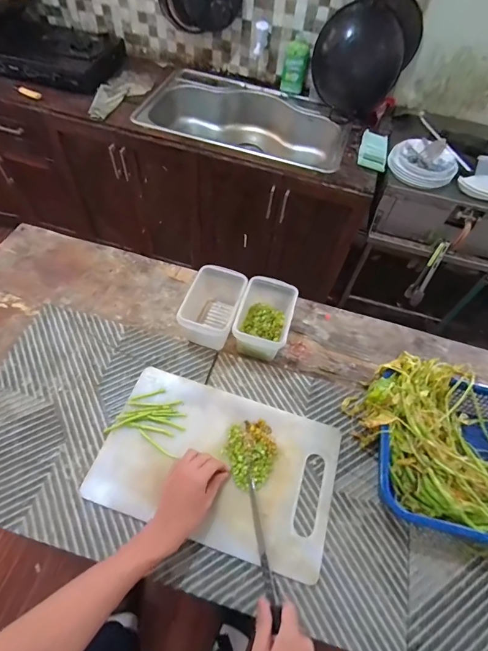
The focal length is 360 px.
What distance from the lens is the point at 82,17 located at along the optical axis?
5.270 ft

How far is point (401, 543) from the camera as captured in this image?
58.3cm

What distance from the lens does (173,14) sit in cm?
143.2

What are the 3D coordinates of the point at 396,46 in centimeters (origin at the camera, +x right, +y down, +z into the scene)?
(54.5, -99.1, 127.0)

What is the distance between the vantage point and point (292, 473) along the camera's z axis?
0.627 m

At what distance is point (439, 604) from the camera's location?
542mm

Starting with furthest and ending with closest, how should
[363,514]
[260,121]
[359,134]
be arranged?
[260,121], [359,134], [363,514]

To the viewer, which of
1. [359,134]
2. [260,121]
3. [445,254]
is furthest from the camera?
[260,121]

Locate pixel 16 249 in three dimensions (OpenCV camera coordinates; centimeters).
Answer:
(-56.2, -18.8, 87.9)

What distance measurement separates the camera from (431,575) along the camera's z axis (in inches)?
21.99

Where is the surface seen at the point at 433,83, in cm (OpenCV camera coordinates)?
(76.9, -98.3, 145.2)

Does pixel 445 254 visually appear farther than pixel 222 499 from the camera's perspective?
Yes

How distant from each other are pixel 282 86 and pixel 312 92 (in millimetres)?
137

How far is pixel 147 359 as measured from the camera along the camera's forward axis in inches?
28.76

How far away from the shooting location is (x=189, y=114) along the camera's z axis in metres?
1.640

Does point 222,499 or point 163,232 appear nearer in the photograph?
point 222,499

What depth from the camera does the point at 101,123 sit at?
4.545 ft

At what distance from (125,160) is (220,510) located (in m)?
1.395

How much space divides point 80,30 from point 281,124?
1013mm

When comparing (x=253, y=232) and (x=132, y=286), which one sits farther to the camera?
(x=253, y=232)

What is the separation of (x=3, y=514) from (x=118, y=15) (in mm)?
1979

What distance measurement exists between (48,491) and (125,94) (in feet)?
5.059

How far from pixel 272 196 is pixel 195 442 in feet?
3.463
